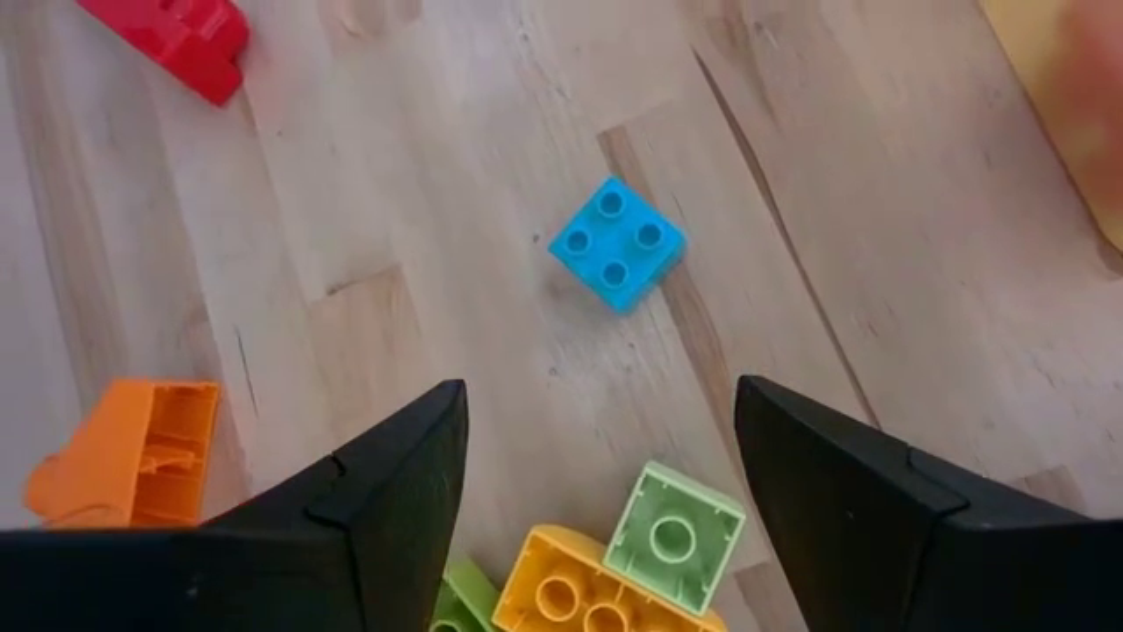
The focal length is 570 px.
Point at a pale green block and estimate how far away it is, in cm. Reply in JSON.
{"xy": [676, 525], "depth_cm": 16.9}
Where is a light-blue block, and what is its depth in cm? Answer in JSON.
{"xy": [616, 244], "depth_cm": 18.3}
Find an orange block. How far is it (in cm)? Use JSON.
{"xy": [130, 459], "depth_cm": 20.4}
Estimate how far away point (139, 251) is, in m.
0.254
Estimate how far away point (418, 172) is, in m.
0.225
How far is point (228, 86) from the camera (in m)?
0.248
